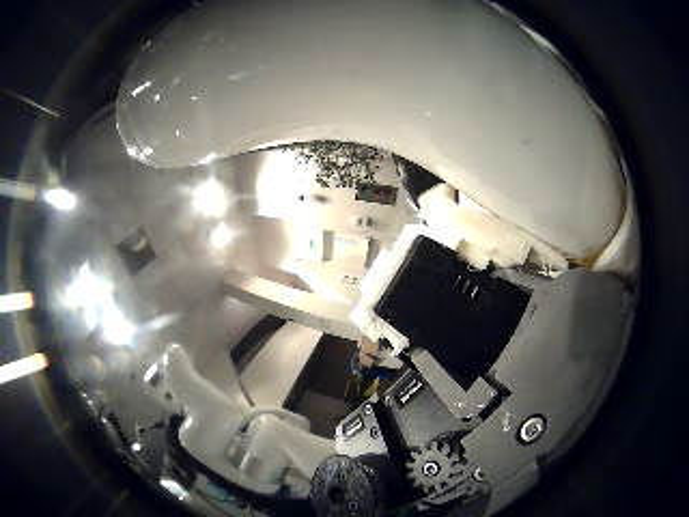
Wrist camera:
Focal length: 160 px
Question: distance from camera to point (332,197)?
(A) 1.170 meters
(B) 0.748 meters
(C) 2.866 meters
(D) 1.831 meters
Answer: (C) 2.866 meters

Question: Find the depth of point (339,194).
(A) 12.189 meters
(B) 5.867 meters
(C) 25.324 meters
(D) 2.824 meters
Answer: (D) 2.824 meters

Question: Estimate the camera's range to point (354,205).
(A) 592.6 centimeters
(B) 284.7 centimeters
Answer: (B) 284.7 centimeters

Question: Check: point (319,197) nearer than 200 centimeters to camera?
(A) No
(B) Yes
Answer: (A) No

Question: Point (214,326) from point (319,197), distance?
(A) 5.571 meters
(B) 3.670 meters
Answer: (B) 3.670 meters

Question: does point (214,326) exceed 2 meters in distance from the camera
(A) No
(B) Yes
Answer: (B) Yes

